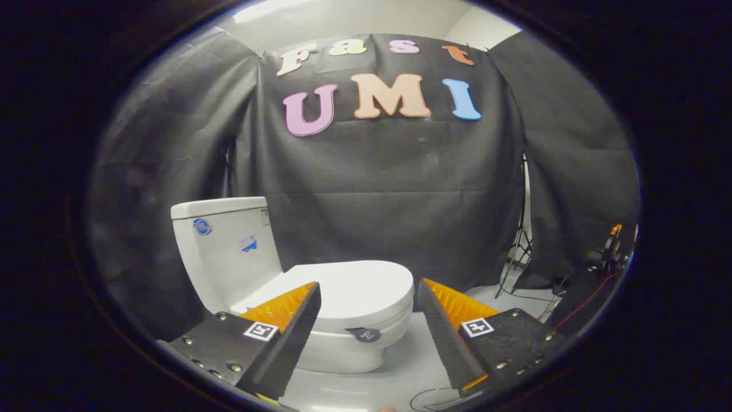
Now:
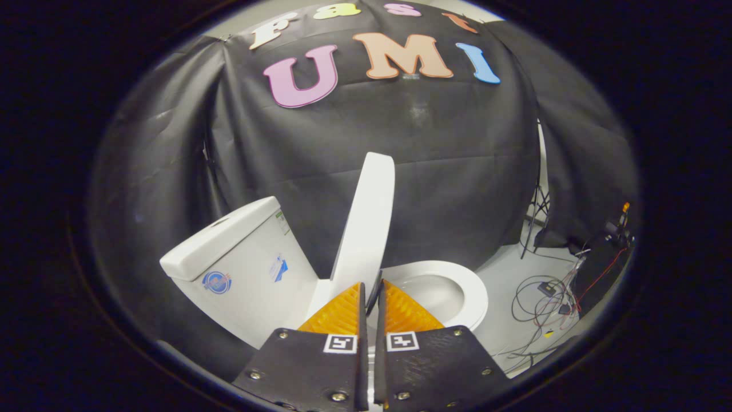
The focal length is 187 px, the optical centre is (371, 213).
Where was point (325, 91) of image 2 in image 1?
[322, 126]
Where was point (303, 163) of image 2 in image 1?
[297, 181]
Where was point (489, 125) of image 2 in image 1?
[460, 161]
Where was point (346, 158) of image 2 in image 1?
[331, 182]
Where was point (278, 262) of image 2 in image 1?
[250, 240]
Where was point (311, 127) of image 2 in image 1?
[309, 154]
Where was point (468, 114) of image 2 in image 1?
[440, 151]
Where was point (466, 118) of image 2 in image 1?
[437, 155]
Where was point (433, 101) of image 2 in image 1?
[408, 138]
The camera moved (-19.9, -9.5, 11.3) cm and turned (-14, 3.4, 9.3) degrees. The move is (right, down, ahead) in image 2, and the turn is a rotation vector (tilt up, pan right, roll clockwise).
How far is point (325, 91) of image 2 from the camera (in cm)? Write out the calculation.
In image 1: (322, 126)
Lens distortion: too large to triangulate
Estimated depth ≈ 57.3 cm
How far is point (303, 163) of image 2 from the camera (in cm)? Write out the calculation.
In image 1: (297, 181)
Lens distortion: too large to triangulate
Estimated depth ≈ 68.8 cm
